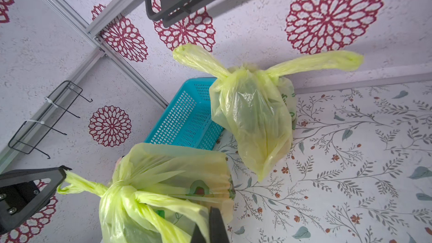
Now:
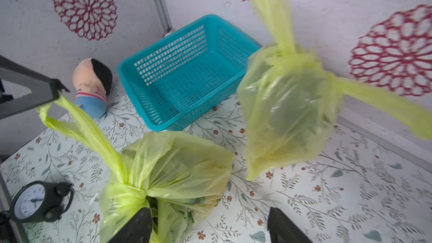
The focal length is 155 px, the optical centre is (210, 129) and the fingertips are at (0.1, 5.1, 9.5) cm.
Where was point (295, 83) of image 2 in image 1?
[236, 92]
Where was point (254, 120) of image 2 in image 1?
[235, 132]
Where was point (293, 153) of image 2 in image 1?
[276, 139]
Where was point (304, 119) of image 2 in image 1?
[259, 110]
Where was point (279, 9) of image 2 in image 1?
[203, 60]
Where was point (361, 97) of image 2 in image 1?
[288, 71]
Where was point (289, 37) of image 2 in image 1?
[220, 68]
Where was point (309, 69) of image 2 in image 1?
[241, 78]
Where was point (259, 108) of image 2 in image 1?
[230, 122]
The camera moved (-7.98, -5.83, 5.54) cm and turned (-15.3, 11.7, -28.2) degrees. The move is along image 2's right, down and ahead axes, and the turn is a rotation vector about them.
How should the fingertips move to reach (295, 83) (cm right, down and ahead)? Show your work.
Match in image 1: (236, 92)
Lens distortion: small
With the camera's turn undone = (236, 92) rotated by (15.3, -11.7, 28.2) degrees = (232, 58)
Disparity in x = 232 - 295 = -63 px
Pixels from centre = 232 - 210 = 22 px
Depth = (focal length × move right - pixels from centre × move ahead) / disparity = (155 × (-7.98) - 22 × 5.54) / (-63) = (-1236.9 - 121.88) / (-63) = -1358.78 / (-63) = 21.6 cm
Right of the camera ≈ 12.0 cm
Down from the camera ≈ -6.0 cm
From the fingertips = (right, down, depth) - fingertips = (12.0, -6.0, 21.6) - (0.1, 5.1, 9.5) = (11.9, -11.1, 12.1) cm
Between the fingers? no
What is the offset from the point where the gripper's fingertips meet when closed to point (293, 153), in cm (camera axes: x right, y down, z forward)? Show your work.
Match in image 1: (276, 139)
Lens distortion: small
With the camera's turn undone = (276, 139) rotated by (15.3, -11.7, 28.2) degrees = (240, 120)
Disparity in x = 240 - 293 = -53 px
Pixels from centre = 240 - 210 = 30 px
Depth = (focal length × move right - pixels from centre × move ahead) / disparity = (155 × (-7.98) - 30 × 5.54) / (-53) = (-1236.9 - 166.2) / (-53) = -1403.1 / (-53) = 26.5 cm
Right of the camera ≈ 14.2 cm
Down from the camera ≈ 3.9 cm
From the fingertips = (right, down, depth) - fingertips = (14.2, 3.9, 26.5) - (0.1, 5.1, 9.5) = (14.1, -1.2, 17.0) cm
Between the fingers? no
